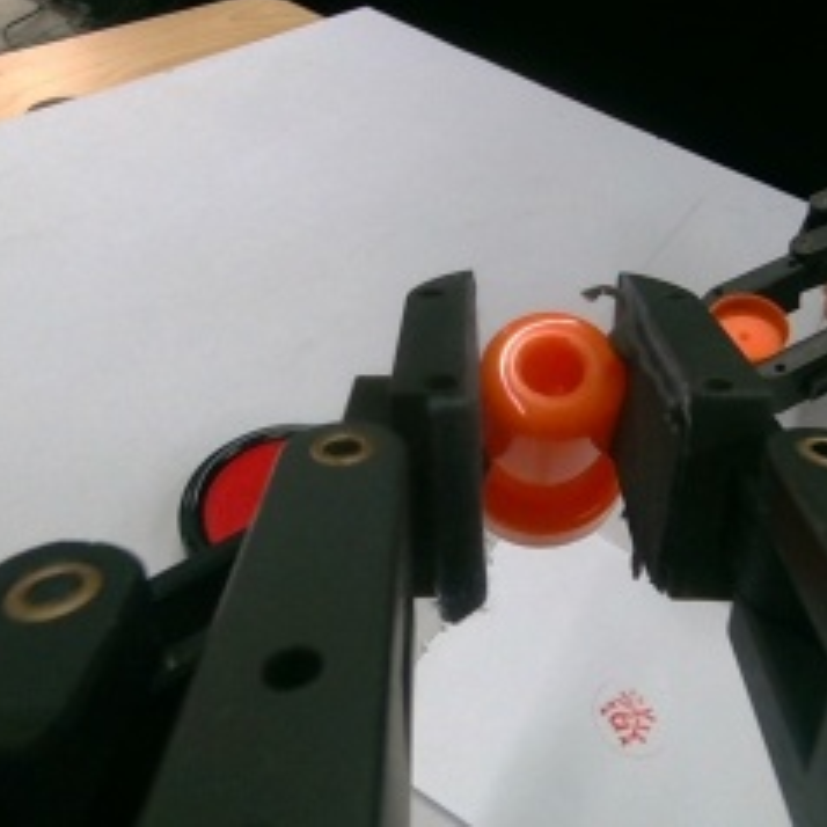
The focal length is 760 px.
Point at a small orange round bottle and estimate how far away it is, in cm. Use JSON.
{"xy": [550, 377], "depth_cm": 10.3}
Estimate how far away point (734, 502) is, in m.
0.08
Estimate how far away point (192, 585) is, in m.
0.07
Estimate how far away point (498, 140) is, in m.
0.47
